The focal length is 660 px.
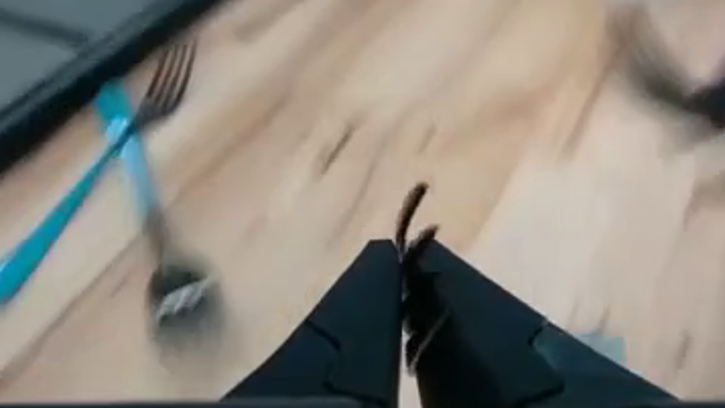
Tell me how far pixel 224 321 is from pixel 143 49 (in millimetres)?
204

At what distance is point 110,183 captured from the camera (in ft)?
1.024

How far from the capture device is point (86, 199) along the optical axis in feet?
1.004

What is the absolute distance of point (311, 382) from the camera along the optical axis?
0.063m

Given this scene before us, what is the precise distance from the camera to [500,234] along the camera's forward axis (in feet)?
0.887

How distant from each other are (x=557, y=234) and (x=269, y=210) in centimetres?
12.2

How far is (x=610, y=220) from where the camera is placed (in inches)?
10.63

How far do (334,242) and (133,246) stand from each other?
8.8 cm

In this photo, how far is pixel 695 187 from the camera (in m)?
0.277

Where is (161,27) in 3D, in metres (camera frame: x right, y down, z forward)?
(-0.123, -0.108, 0.391)

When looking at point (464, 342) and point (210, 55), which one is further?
point (210, 55)

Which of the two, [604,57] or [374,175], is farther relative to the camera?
[604,57]

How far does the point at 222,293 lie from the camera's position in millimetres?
262

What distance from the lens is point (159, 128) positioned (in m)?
0.338

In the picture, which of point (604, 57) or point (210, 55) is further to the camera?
point (210, 55)

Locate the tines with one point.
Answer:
(407,214)

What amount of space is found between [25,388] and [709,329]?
0.800 ft

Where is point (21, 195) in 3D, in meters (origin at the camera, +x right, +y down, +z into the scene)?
(-0.165, -0.004, 0.312)
